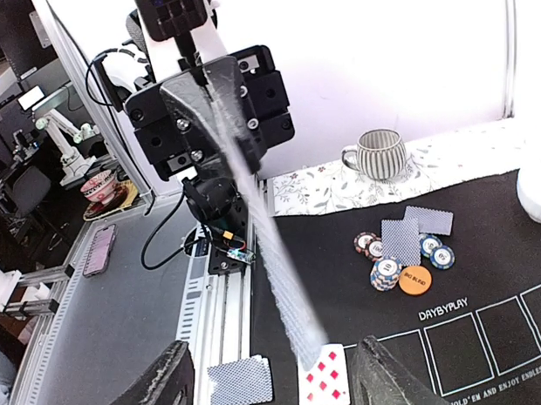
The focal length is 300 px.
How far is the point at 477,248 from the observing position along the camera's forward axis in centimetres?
37.7

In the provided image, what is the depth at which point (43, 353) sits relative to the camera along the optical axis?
1.521 feet

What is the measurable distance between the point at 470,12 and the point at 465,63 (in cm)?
12.9

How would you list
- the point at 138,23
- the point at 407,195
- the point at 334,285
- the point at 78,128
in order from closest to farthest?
the point at 138,23 < the point at 334,285 < the point at 407,195 < the point at 78,128

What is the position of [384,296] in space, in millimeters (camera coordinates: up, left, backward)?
(-132, -159, -382)

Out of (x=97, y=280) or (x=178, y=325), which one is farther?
(x=97, y=280)

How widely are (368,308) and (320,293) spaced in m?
0.075

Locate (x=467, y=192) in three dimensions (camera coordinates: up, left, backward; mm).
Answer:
(19, -359, -462)

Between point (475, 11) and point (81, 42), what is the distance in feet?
2.943

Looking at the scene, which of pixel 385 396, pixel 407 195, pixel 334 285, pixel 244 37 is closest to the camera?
pixel 385 396

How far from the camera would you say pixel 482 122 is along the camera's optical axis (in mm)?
655

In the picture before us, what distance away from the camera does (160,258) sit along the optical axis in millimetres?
588

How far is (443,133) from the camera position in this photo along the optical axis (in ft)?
2.024

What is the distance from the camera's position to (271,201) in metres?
0.620

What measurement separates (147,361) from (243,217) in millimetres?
313

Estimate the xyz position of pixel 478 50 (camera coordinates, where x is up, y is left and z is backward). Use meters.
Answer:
(0.369, -0.504, -0.532)

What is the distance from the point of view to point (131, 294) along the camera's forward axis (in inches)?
20.88

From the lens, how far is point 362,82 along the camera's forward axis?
60.9cm

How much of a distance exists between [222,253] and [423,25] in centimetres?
63.9

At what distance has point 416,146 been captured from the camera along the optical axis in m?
0.610

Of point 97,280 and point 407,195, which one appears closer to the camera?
point 407,195

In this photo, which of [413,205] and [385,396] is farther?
[413,205]

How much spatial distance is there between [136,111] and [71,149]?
4.017ft
